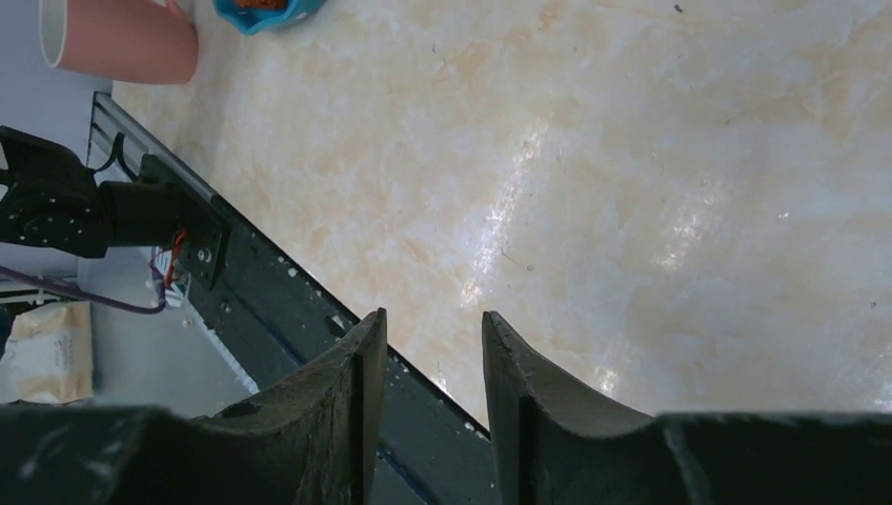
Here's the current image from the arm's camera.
Input: Sideways move to line up with the pink mug at pixel [116, 39], please.
Output: left: 27.3 cm
Input: Forward gap along the tool axis between gripper tips and the pink mug at pixel [116, 39]?
Output: 30.3 cm
